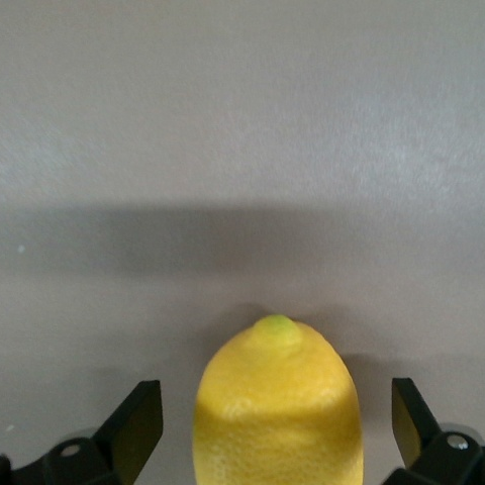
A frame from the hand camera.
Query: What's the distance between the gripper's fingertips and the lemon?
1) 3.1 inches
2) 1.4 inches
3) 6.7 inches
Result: 2
